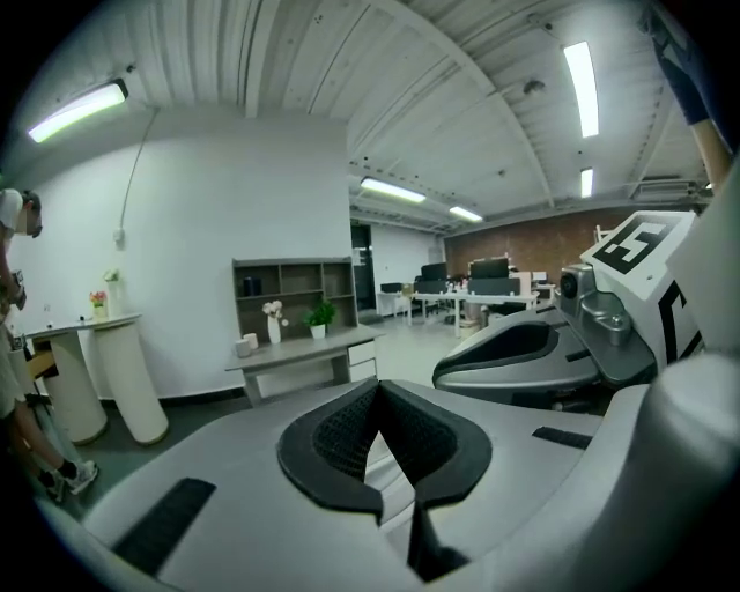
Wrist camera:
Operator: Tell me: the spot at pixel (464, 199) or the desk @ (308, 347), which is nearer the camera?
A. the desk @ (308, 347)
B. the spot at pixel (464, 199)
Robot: A
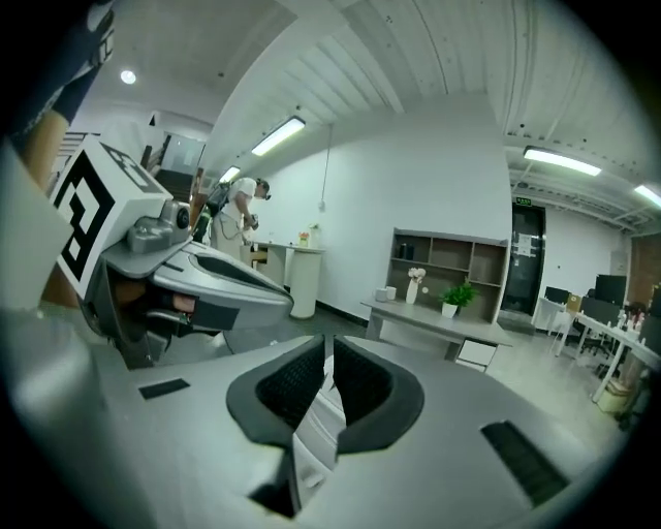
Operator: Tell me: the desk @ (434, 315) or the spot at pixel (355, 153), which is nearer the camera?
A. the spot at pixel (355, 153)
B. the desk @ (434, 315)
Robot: B
